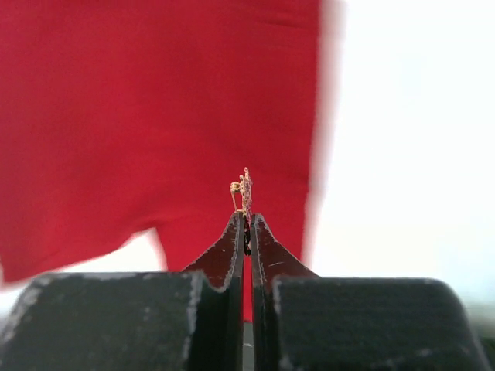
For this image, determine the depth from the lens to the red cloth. 36.5 centimetres
